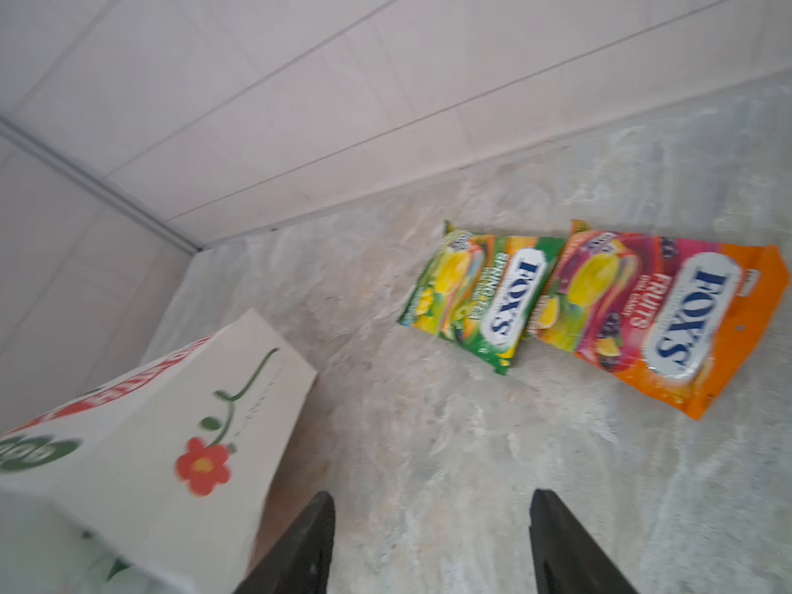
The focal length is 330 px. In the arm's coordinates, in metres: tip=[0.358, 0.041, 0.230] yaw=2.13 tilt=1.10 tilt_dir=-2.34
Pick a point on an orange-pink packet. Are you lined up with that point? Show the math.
Orange-pink packet: pixel (662, 318)
Going straight down, the gripper lands at: (548, 534)
Offset right in the picture ≈ 0.118 m
Offset up in the picture ≈ 0.129 m
Picture right, in the arm's axes = (cos(yaw), sin(yaw)) = (cos(2.13), sin(2.13)) = (-0.531, 0.848)
Picture up, in the arm's axes = (-sin(yaw), cos(yaw)) = (-0.848, -0.531)
Move = offset right * picture right + offset up * picture up = 0.118 * (-0.531, 0.848) + 0.129 * (-0.848, -0.531) = (-0.172, 0.032) m
Goal = tip + move = (0.358, 0.041) + (-0.172, 0.032) = (0.186, 0.073) m
Length of the move = sqrt((-0.172)^2 + 0.032^2) = 0.175 m
Lined up (within 0.02 m)? 0.175 >= 0.02, so no
